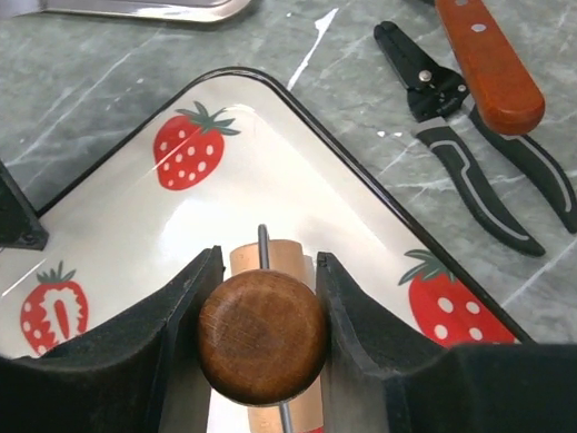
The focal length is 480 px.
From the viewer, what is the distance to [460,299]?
272 millimetres

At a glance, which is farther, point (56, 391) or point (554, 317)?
point (554, 317)

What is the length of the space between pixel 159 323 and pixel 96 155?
0.275 m

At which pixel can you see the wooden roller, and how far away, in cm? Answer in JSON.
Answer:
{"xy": [261, 336], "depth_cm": 10.0}

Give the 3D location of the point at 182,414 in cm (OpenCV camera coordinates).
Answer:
(-2.1, 3.9, 9.6)

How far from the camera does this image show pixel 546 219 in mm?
285

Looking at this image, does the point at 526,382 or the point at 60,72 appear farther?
the point at 60,72

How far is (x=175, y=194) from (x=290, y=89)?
0.342 feet

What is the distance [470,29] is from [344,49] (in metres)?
0.099

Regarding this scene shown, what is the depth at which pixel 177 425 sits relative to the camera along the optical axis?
9.1 cm

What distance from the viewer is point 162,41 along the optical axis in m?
0.346

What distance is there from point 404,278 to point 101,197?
19.9 centimetres

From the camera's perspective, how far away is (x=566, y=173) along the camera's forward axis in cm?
28.9

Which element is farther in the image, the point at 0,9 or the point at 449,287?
the point at 449,287

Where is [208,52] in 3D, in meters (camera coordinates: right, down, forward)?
(-0.057, -0.116, 0.339)

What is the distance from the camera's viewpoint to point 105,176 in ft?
1.024

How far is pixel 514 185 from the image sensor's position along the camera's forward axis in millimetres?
292

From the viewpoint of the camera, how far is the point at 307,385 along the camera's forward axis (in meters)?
0.102
